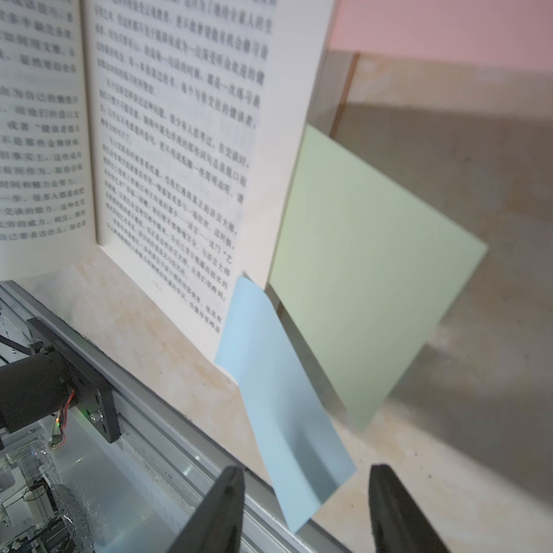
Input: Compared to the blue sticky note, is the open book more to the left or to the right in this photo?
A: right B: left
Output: B
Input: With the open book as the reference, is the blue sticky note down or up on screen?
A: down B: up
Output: A
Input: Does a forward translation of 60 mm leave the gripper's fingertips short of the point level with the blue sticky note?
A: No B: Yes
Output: A
